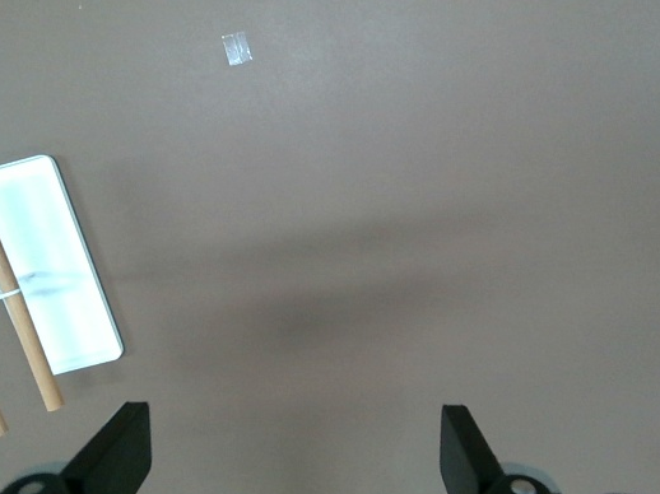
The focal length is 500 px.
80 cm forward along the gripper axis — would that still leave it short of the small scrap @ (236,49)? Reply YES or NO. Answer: NO
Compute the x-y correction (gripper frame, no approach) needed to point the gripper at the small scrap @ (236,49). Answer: 8.6 cm left, 21.7 cm up
